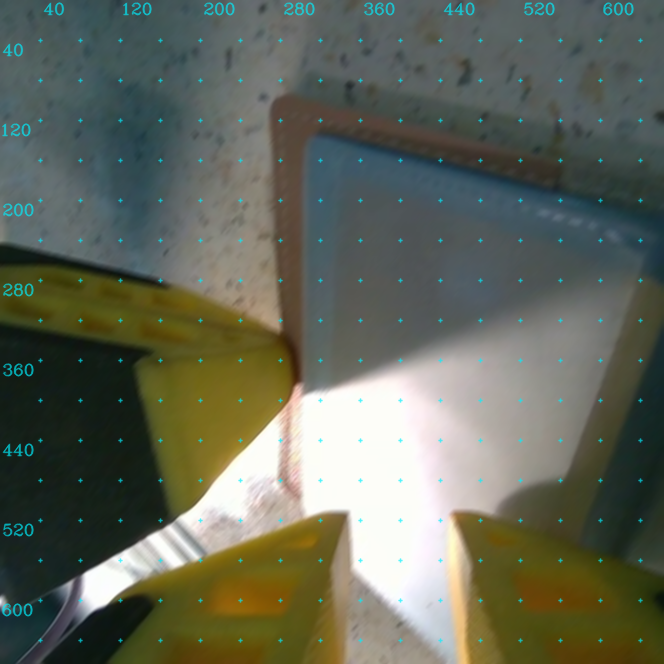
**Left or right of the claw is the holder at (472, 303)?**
right

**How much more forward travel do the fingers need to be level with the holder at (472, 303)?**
0.5 cm

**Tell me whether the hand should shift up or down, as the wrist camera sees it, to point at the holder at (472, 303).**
up

